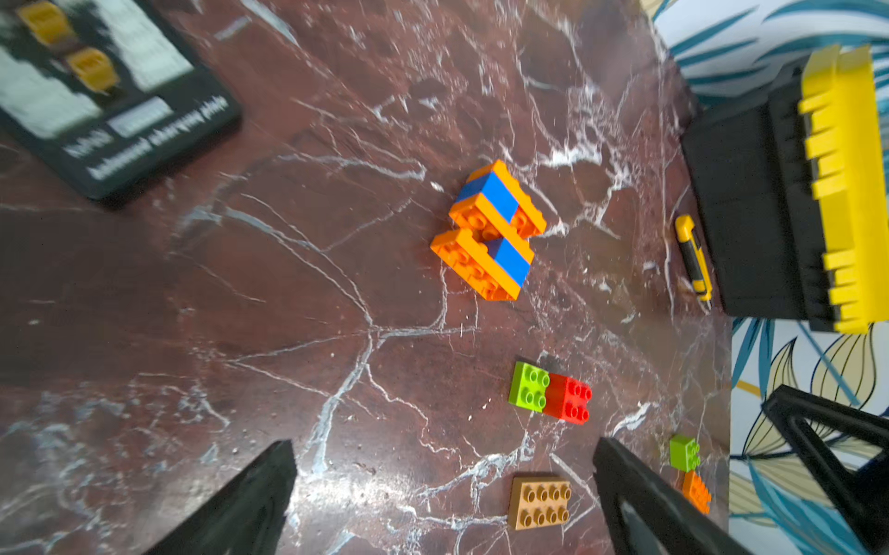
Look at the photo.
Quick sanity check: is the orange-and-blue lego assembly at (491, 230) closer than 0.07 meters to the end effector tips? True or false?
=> False
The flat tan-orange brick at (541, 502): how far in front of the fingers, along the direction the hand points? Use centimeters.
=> 8.6
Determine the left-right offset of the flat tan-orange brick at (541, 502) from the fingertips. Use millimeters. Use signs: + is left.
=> -81
